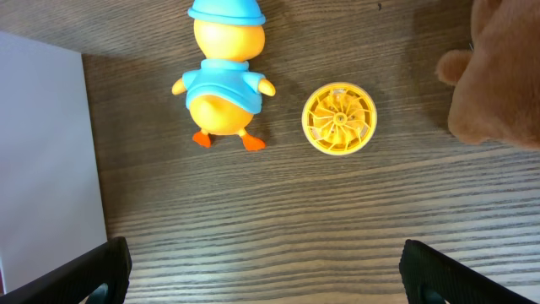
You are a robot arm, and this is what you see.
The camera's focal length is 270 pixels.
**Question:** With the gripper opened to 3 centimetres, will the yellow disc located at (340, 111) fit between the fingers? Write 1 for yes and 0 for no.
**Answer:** 0

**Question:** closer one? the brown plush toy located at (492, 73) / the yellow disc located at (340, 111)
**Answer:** The brown plush toy

